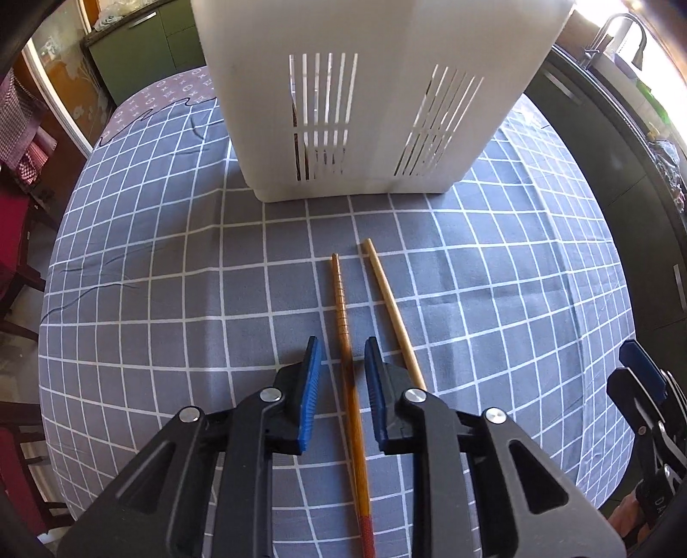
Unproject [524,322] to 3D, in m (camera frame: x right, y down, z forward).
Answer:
(0.122, 0.027, 0.143)

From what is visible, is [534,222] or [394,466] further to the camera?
[534,222]

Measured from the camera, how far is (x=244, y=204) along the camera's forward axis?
0.501 feet

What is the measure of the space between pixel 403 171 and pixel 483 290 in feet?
0.284

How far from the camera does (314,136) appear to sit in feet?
0.346

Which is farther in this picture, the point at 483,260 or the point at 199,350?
the point at 483,260

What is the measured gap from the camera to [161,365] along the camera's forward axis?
119mm

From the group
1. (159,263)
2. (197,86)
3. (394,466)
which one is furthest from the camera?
(197,86)

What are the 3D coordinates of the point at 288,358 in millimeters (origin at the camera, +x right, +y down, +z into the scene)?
(-27, 39, 128)

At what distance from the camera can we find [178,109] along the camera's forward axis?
18.4 centimetres

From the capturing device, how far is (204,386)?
119 millimetres

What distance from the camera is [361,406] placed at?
0.123 m

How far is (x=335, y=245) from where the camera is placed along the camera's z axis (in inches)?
5.85

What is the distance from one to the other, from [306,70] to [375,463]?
17.7cm

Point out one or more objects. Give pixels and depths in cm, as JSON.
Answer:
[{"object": "grey-blue checked tablecloth", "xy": [172, 300], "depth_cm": 13.1}, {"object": "darker ribbed chopstick", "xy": [341, 309], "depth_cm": 13.5}, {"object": "paler plain chopstick", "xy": [391, 309], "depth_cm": 13.6}, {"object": "white slotted utensil holder", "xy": [369, 98], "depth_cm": 8.7}]

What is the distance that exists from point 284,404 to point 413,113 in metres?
0.124

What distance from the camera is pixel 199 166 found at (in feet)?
0.529

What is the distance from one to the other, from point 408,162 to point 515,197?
116mm
